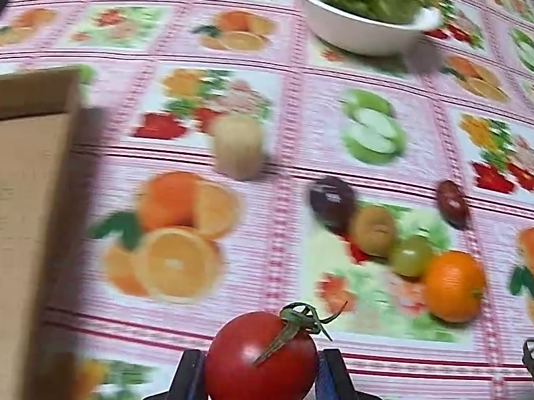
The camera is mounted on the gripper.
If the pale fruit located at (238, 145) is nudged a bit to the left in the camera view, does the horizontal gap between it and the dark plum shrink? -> no
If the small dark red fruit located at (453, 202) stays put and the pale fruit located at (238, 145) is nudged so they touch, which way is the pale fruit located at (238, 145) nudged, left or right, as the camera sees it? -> right
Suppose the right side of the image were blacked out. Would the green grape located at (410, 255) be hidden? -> yes
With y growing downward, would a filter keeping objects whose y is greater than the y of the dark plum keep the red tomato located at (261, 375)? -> yes
